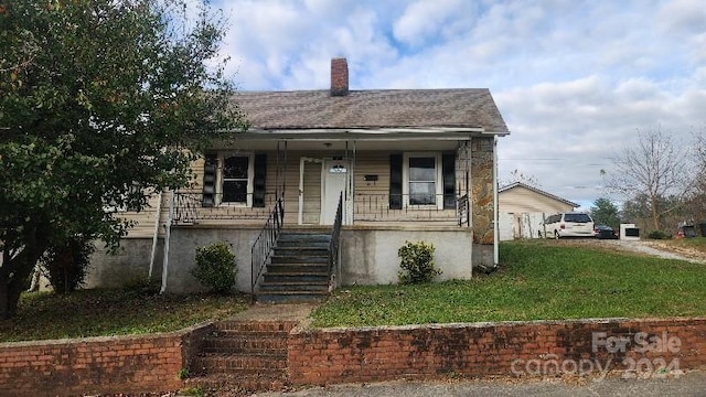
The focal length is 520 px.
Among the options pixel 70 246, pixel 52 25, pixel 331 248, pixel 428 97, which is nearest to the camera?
pixel 52 25

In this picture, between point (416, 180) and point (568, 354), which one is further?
point (416, 180)

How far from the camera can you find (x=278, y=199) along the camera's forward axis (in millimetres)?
14531

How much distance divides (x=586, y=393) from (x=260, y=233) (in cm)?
814

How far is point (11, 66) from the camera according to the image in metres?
7.61

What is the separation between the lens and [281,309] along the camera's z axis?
9.62 metres

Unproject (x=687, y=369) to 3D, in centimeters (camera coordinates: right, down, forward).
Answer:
(414, 212, 641)

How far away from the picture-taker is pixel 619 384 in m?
6.09

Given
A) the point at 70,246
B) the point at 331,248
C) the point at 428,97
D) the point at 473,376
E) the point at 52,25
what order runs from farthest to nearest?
1. the point at 428,97
2. the point at 70,246
3. the point at 331,248
4. the point at 52,25
5. the point at 473,376

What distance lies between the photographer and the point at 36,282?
15.2 meters

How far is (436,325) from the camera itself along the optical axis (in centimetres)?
662

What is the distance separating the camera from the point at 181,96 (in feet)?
30.5

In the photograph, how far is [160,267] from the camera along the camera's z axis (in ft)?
46.0

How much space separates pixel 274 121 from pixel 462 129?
16.2 ft

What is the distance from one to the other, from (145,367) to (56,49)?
499cm

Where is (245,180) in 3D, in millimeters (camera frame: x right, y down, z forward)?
(-3088, -523, 14883)

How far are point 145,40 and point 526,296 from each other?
8.13 meters

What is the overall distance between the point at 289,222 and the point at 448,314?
7.76m

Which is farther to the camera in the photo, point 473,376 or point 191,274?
point 191,274

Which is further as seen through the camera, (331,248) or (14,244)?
(331,248)

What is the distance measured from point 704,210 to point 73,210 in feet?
102

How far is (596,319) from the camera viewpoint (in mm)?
6699

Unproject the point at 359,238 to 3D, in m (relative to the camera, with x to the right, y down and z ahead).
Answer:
(0.15, 0.97, 12.54)
